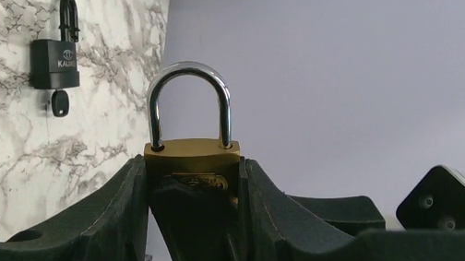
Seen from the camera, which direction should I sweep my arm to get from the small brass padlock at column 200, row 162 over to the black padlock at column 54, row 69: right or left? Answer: Left.
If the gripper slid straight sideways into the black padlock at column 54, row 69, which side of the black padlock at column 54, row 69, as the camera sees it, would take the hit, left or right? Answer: Right.
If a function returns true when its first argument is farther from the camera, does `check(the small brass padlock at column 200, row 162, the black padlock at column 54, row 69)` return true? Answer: No.
